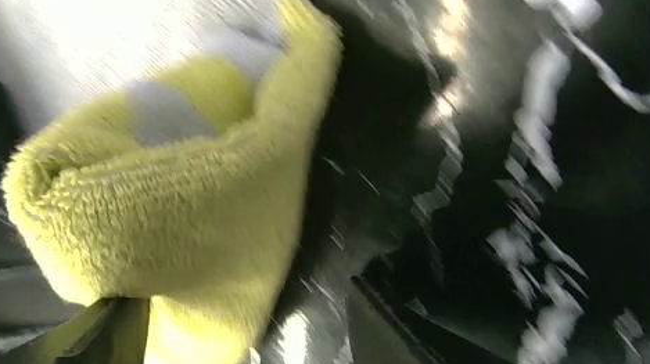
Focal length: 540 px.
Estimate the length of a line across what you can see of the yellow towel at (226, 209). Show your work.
True size ≈ 6.7 cm
Edges: (146, 78), (278, 293)
Size in the image = √((278 − 146)² + (293 − 78)²) = 252 px
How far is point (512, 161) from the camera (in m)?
0.113
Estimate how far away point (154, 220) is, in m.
0.110
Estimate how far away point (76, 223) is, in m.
0.104
